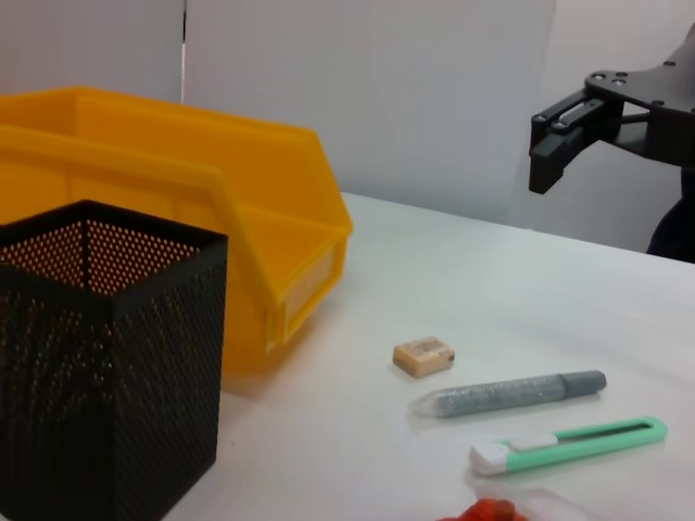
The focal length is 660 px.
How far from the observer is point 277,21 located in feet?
2.460

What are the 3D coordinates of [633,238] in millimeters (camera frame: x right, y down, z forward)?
(1135, -95, 2580)

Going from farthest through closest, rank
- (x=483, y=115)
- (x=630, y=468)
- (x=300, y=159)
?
(x=483, y=115) → (x=300, y=159) → (x=630, y=468)

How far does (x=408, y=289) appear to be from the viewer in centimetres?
52.0

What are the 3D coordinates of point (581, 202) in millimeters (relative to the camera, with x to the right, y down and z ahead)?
(973, -244, 2684)

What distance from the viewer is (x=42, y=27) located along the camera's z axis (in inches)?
24.79

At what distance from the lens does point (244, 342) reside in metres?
0.350

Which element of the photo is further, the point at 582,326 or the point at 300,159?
the point at 582,326

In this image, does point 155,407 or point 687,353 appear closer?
point 155,407

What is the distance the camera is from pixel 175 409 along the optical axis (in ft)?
0.851

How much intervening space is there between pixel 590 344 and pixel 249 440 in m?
0.265

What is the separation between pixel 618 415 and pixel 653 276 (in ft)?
0.907

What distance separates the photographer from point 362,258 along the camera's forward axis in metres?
0.570

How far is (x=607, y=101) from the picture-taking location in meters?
0.305

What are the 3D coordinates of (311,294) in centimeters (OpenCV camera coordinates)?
(-1.7, 1.9, 40.0)

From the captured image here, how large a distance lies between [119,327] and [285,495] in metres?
0.123

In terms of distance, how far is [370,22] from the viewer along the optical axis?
72.6 cm

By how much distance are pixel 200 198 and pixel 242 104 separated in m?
0.498

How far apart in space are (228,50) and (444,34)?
25.0 centimetres

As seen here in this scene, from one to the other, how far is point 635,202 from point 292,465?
252.8 centimetres

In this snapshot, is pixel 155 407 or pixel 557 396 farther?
pixel 557 396

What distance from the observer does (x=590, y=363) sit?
44.3 centimetres

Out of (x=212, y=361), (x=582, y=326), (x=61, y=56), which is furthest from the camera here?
(x=61, y=56)
